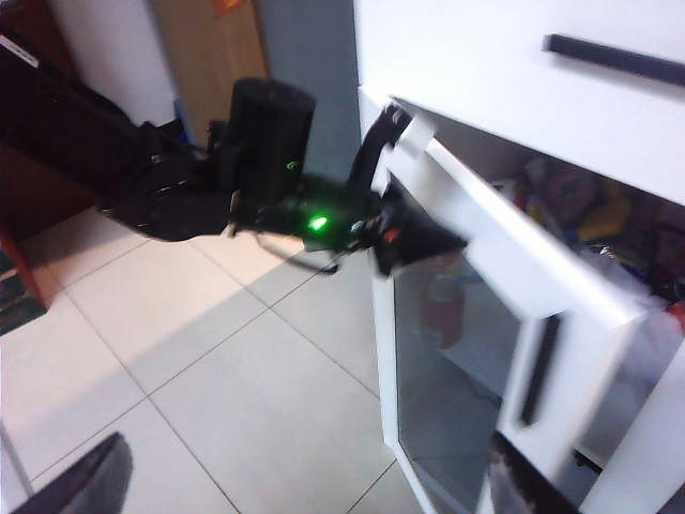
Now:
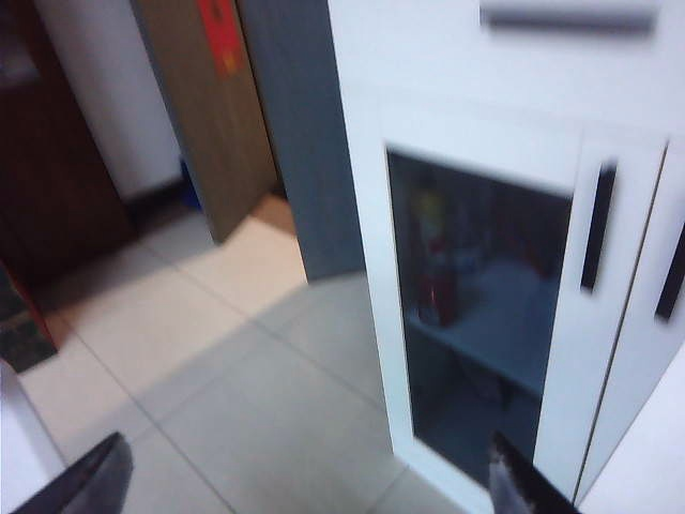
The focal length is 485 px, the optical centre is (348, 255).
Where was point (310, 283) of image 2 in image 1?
[309, 253]
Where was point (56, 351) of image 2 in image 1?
[45, 310]
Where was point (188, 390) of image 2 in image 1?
[181, 361]
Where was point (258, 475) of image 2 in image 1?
[250, 456]
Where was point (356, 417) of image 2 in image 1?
[351, 400]
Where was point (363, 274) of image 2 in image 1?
hidden
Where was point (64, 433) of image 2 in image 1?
[54, 398]
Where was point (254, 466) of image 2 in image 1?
[246, 445]
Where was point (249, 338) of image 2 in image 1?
[244, 309]
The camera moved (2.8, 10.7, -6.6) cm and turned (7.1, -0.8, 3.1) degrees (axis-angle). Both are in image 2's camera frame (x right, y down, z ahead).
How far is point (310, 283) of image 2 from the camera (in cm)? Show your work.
Match in image 1: (309, 253)
Lens distortion: small
Corrected for the turn = (309, 253) rotated by (-7.1, 0.8, -3.1) degrees = (317, 315)
Shift in y = 315 − 283 = 32 px
Pixels from centre = 315 − 255 = 60 px
Depth = (focal length × move down − pixels from centre × move ahead) ÷ shift = (485 × 10.7 − 60 × (-6.6)) ÷ 32 = (5189.5 − (-396)) ÷ 32 = 5585.5 ÷ 32 = 174.5 cm
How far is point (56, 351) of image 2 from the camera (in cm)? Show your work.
Match in image 1: (45, 310)
Lens distortion: small
Corrected for the turn = (45, 310) rotated by (-7.1, 0.8, -3.1) degrees = (52, 388)
Shift in y = 388 − 351 = 37 px
Pixels from centre = 388 − 255 = 133 px
Depth = (focal length × move down − pixels from centre × move ahead) ÷ shift = (485 × 10.7 − 133 × (-6.6)) ÷ 37 = (5189.5 − (-877.8)) ÷ 37 = 6067.3 ÷ 37 = 164.0 cm
